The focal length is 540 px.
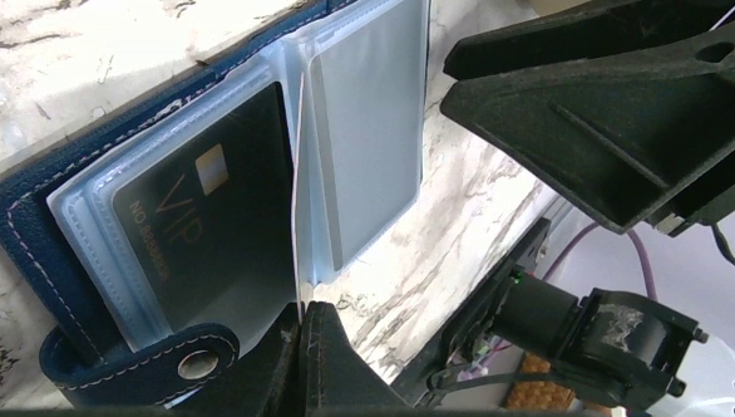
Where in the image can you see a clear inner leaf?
(299, 151)

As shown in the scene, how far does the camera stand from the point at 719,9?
0.198 m

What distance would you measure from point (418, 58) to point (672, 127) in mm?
88

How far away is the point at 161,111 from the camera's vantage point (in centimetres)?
11.7

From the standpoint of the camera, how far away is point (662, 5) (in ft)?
0.655

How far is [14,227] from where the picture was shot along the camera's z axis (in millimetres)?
99

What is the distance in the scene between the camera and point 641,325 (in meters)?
0.417

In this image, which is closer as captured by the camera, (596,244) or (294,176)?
(294,176)

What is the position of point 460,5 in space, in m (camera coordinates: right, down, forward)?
(0.037, -0.081, 0.227)

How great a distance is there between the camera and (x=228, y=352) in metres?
0.125

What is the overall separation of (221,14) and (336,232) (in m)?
0.084

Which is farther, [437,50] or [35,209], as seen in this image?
[437,50]

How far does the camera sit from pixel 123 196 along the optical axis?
11.0 centimetres

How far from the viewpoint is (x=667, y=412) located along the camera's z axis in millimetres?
397

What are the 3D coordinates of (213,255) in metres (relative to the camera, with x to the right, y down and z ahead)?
(-0.041, 0.013, 0.142)

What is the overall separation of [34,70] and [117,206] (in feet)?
0.096

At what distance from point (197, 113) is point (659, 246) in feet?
2.366

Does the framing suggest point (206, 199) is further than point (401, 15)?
No
